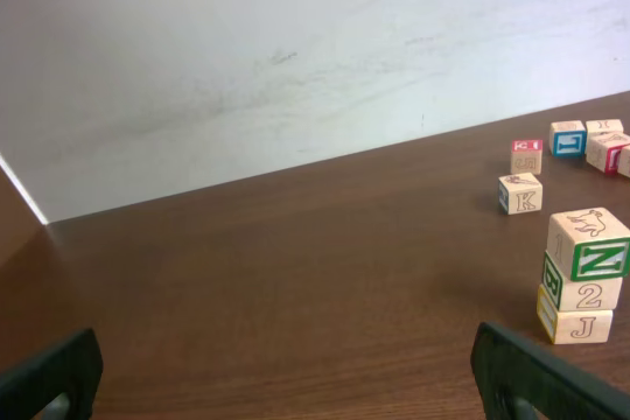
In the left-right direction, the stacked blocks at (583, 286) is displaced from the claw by 17.8 centimeters to the right.
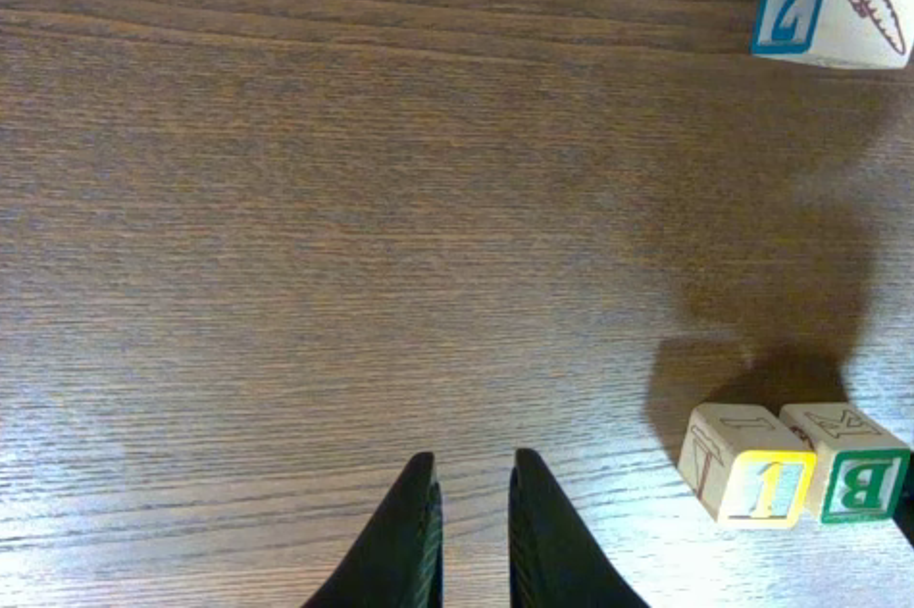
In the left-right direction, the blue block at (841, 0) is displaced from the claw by 9.4 centimeters to the right.
